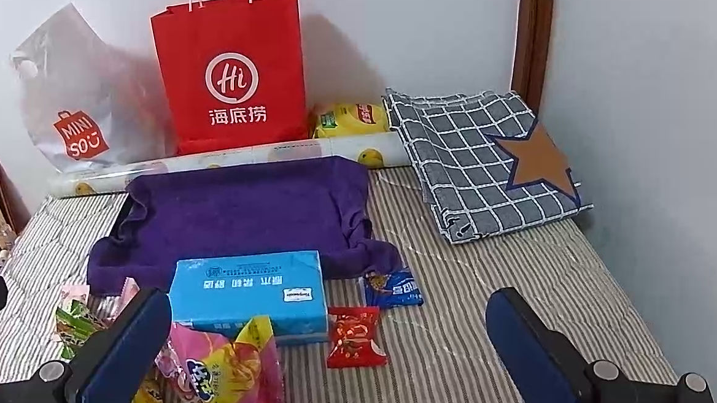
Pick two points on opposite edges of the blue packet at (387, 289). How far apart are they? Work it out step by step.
Actual size ~ 5.9 cm
Edges: (364, 293), (417, 286)
Apparent size = sqrt((417 - 364)**2 + (293 - 286)**2) = 53 px
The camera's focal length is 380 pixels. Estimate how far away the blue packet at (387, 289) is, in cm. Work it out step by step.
Distance from the camera = focal length * actual size / apparent size = 380 * 5.9 / 53 = 42.3 cm
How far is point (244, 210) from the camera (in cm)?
53.6
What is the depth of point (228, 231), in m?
0.499
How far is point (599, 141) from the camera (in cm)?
53.3
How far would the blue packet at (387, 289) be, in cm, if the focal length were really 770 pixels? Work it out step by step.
Distance from the camera = focal length * actual size / apparent size = 770 * 5.9 / 53 = 85.7 cm
